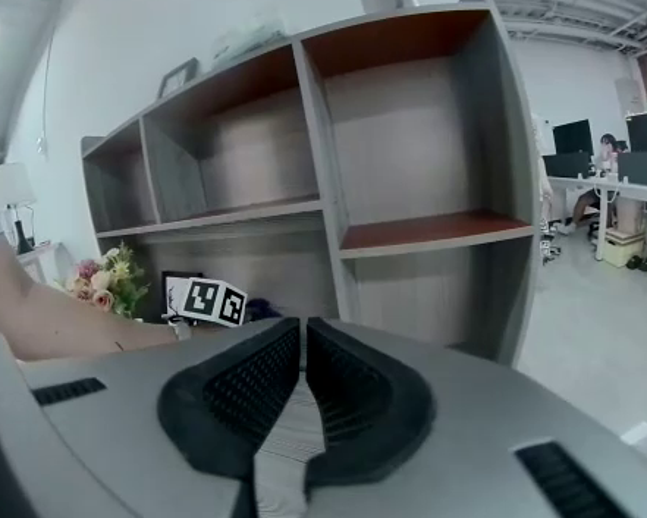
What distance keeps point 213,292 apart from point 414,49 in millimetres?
485

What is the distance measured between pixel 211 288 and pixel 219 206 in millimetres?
207

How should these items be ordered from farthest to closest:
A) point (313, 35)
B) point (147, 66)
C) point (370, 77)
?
point (147, 66)
point (370, 77)
point (313, 35)

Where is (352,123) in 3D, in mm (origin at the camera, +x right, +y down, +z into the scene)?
(54, -226, 328)

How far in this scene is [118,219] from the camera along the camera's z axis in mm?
470

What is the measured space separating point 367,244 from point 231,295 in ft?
0.735

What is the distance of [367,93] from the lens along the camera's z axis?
30.2 centimetres

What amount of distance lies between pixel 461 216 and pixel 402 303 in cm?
19.8

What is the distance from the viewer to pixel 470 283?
390mm

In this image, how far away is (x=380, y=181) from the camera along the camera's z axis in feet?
1.171

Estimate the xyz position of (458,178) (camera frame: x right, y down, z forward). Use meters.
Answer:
(0.230, -0.126, 0.327)

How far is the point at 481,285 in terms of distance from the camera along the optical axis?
384 millimetres

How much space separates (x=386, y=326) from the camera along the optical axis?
0.462 m

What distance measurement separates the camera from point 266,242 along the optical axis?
1.466 feet

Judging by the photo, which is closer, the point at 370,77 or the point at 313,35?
the point at 313,35

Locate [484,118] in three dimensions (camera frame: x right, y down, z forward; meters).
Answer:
(0.252, -0.198, 0.253)

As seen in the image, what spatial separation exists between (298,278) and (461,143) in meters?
0.393

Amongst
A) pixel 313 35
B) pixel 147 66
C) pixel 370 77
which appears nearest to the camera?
pixel 313 35

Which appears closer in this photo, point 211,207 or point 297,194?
point 297,194

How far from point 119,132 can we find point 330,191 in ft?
1.481

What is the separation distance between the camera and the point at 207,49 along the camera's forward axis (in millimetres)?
307

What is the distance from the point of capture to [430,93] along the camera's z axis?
282mm

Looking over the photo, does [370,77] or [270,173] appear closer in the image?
[370,77]
